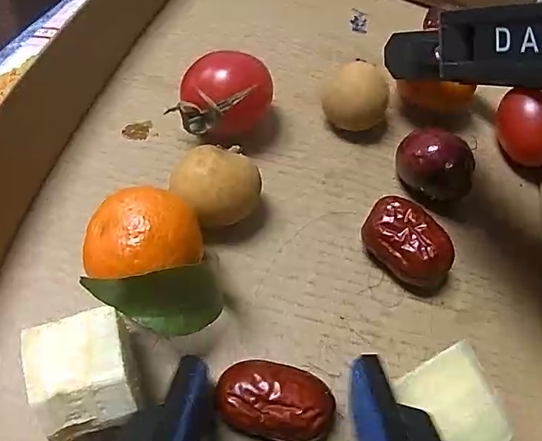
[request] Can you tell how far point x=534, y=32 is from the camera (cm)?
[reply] roughly 8.5 centimetres
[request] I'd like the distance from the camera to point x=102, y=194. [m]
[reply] roughly 0.160 metres
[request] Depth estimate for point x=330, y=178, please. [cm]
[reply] roughly 17.2 centimetres
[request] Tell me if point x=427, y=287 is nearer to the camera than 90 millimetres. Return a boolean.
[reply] false
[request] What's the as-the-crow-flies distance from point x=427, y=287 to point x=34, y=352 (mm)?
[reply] roughly 119 millimetres
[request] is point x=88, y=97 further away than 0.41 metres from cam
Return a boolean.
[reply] false
